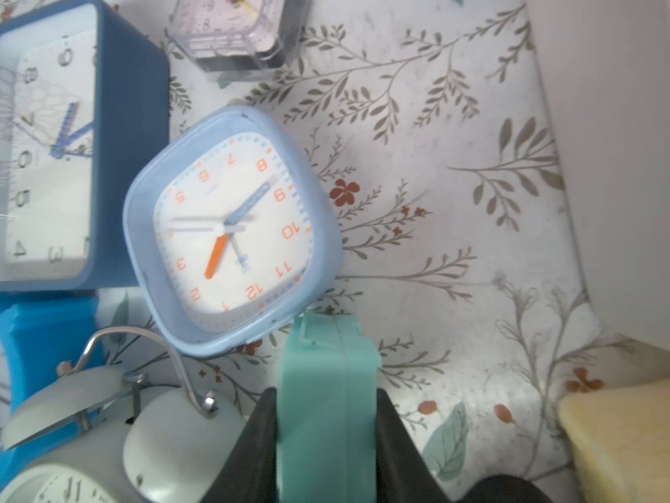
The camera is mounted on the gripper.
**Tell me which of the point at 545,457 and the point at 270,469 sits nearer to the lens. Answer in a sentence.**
I'd say the point at 270,469.

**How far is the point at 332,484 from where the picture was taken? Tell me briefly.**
Around 75 millimeters.

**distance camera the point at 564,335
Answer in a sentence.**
I'd say 121 millimeters.

